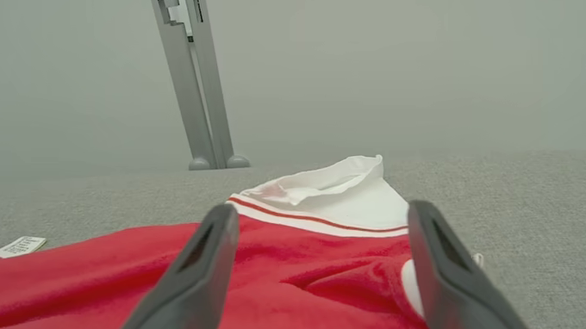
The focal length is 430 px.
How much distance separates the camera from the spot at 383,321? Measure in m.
approximately 0.190 metres

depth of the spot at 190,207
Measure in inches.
approximately 14.7 inches

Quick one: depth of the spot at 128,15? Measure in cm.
approximately 66.2 centimetres

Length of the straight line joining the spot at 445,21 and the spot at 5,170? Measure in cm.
approximately 82.1 centimetres

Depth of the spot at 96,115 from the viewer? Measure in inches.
approximately 29.2 inches

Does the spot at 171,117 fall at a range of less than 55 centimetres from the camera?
no

